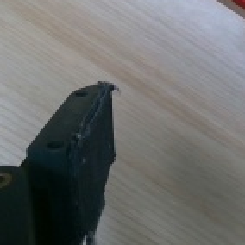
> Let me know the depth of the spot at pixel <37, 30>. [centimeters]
around 15 centimeters
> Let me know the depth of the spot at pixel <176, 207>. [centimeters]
around 14 centimeters
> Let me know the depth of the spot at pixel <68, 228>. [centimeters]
around 8 centimeters
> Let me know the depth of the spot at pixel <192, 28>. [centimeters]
around 15 centimeters
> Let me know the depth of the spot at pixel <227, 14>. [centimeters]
around 15 centimeters
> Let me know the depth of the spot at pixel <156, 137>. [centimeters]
around 14 centimeters
